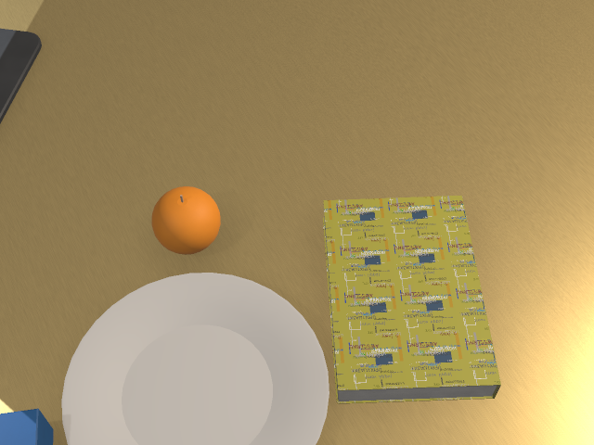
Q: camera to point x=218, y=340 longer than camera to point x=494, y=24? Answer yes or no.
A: no
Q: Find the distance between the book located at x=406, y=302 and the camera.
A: about 79.4 centimeters
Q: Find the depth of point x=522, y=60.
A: about 104.2 centimeters
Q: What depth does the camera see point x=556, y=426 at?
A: about 75.3 centimeters
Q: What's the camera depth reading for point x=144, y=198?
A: about 91.3 centimeters
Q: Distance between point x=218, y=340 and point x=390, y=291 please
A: about 18.2 centimeters
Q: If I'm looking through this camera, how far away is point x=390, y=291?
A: about 80.1 centimeters
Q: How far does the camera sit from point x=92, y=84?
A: about 102.2 centimeters
